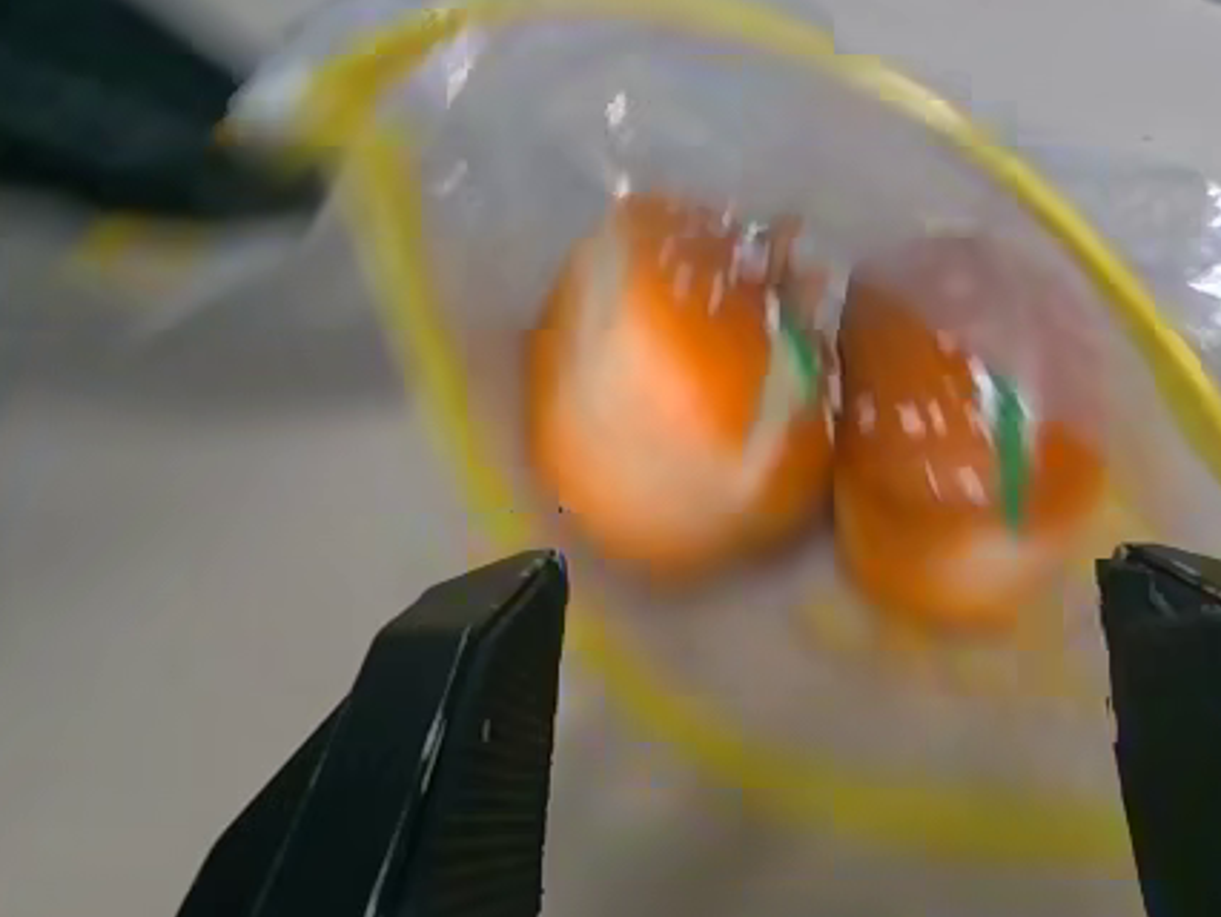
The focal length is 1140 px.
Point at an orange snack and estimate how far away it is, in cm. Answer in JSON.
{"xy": [680, 394], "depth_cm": 15.2}
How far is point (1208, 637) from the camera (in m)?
0.079
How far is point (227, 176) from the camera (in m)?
0.136
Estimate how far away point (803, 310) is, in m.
0.165
